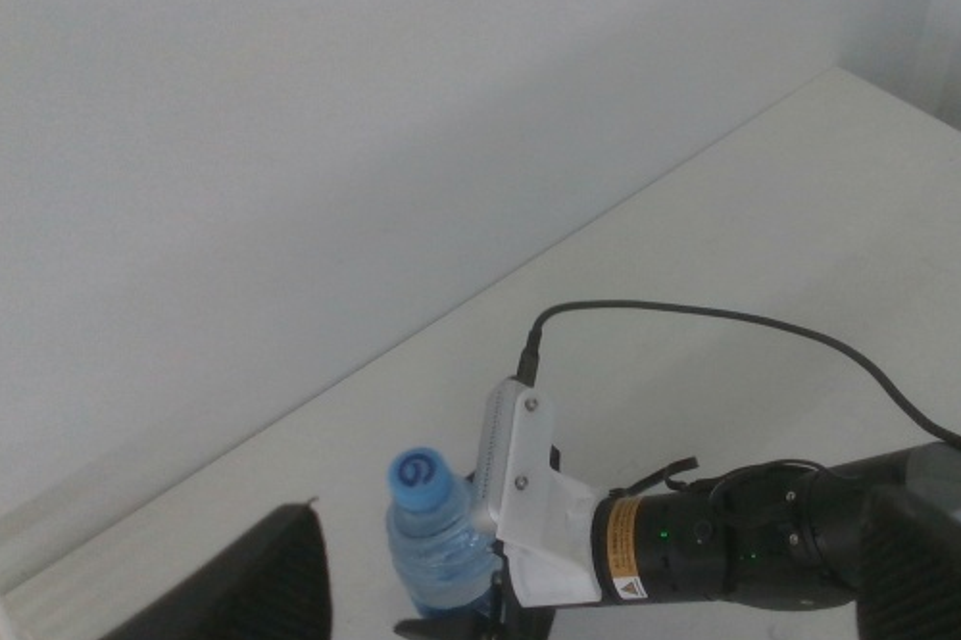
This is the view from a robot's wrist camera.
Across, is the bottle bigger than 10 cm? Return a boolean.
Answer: false
